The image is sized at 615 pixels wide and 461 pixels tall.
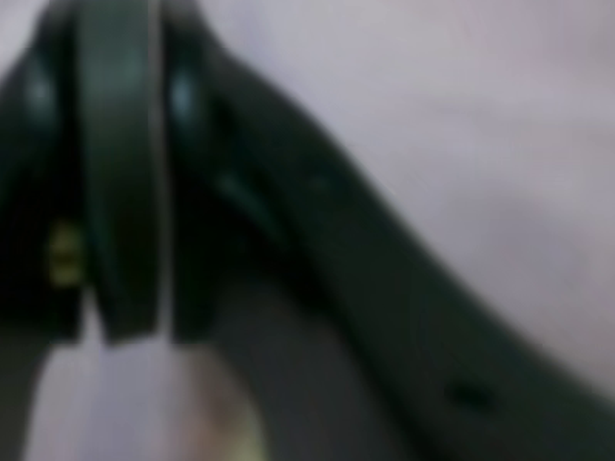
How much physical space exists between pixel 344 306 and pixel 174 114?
31 mm

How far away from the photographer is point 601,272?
0.144 metres

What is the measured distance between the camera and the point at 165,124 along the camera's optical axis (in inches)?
3.48

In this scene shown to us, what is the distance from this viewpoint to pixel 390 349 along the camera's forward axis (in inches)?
2.61

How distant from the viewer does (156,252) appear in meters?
0.093

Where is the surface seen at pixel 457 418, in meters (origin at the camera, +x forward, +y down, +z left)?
(0.061, 0.012, -0.009)

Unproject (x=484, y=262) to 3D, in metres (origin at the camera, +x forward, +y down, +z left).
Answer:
(0.142, 0.004, -0.027)

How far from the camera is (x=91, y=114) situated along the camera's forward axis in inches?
3.35

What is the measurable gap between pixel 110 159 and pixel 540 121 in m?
0.081

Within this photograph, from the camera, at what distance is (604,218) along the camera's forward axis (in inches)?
5.62

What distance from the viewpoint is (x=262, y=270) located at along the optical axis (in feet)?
0.273

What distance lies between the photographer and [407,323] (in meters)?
0.069

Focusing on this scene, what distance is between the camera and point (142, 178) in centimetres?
8.8

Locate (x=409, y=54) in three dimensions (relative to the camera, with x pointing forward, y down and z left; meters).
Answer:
(0.144, -0.030, -0.016)
